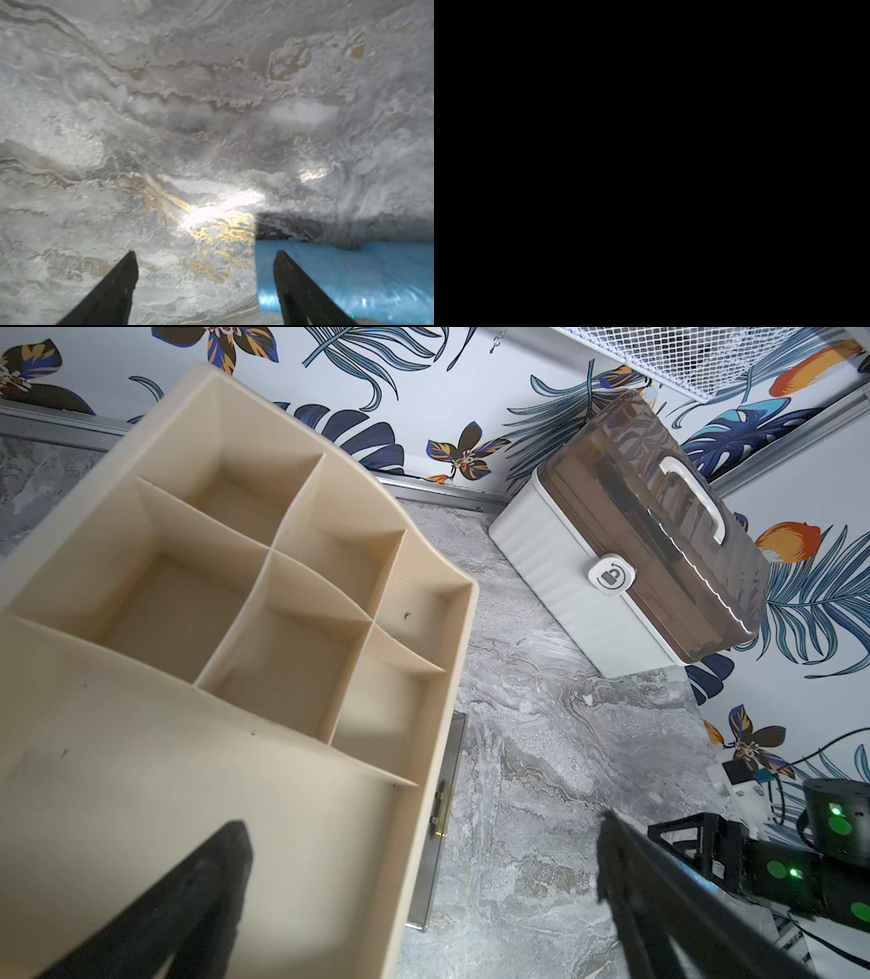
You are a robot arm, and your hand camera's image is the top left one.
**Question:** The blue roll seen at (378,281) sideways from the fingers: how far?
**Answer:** Looks like 8.5 centimetres right.

